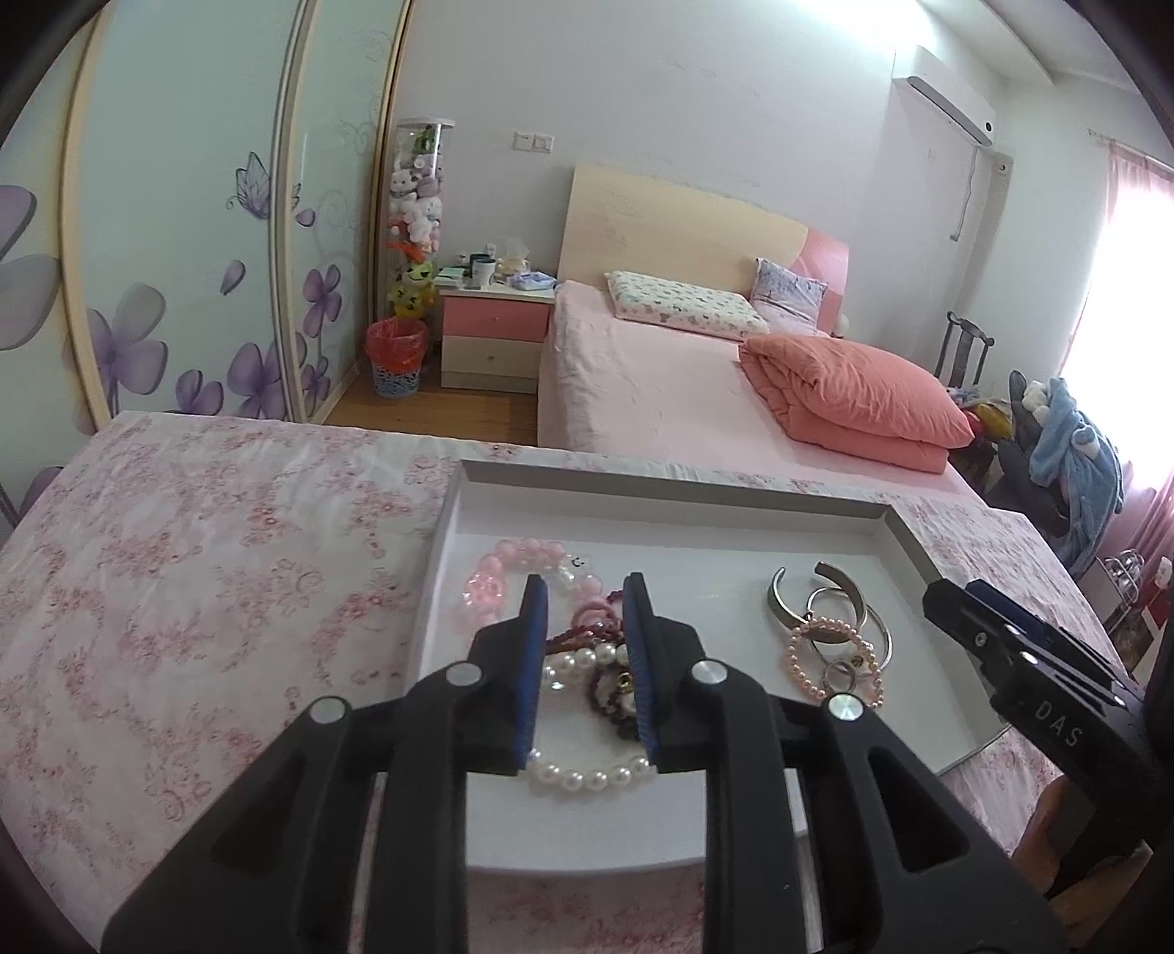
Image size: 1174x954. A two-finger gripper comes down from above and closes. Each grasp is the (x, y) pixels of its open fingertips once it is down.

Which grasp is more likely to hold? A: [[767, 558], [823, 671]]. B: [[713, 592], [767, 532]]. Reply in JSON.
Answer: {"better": "A", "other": "misses"}

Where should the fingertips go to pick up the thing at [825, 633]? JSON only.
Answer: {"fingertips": [[770, 625], [867, 616]]}

